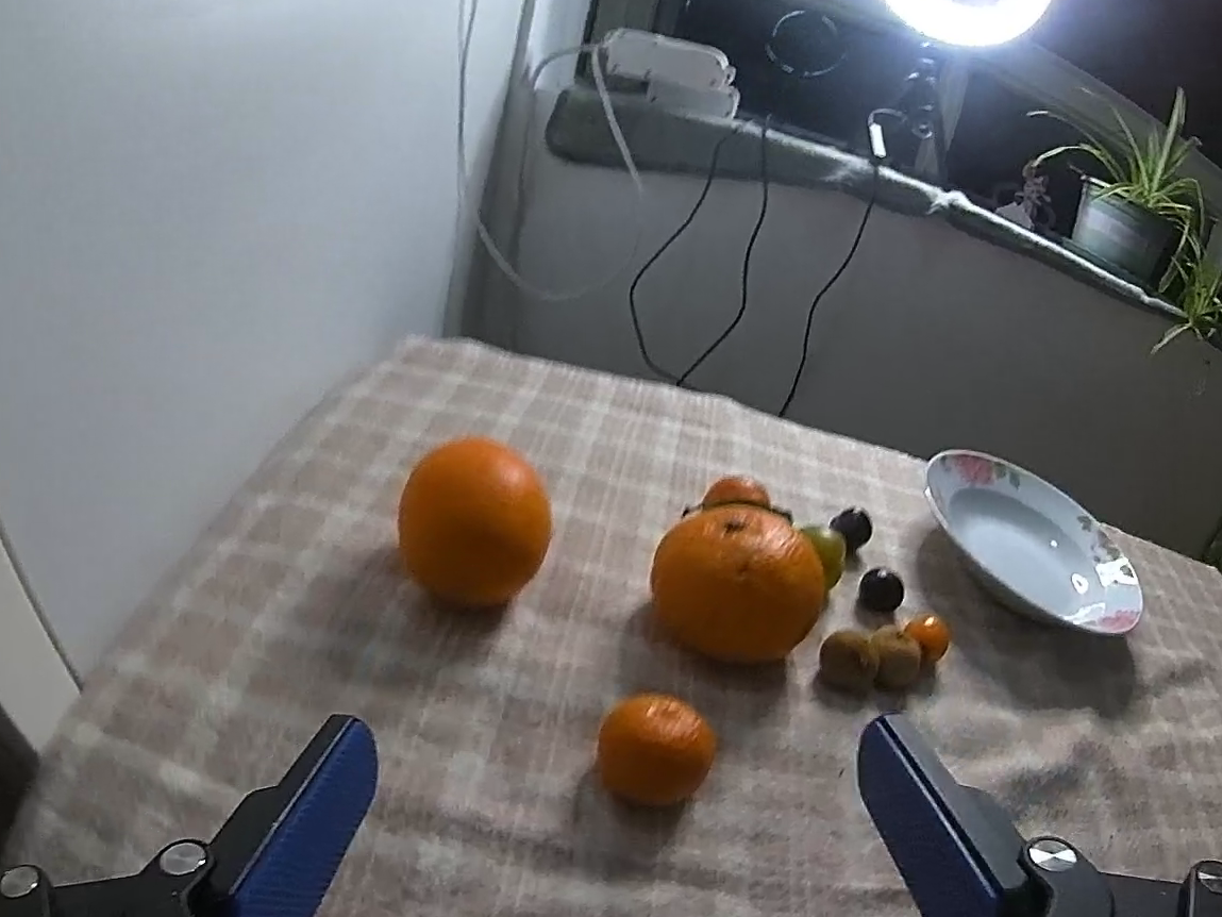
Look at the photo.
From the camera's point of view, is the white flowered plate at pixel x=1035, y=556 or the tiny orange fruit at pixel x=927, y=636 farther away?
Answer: I'd go with the white flowered plate.
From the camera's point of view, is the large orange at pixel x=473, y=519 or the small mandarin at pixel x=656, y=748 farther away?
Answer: I'd go with the large orange.
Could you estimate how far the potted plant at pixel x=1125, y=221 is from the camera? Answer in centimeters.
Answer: About 58.4 centimeters.
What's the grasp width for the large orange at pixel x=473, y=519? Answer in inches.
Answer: Looks like 2.5 inches.
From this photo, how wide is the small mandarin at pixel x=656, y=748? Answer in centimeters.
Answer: Looks like 4.0 centimeters.
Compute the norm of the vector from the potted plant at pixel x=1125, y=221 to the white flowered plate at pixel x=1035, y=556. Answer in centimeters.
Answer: Estimated: 59.2 centimeters.
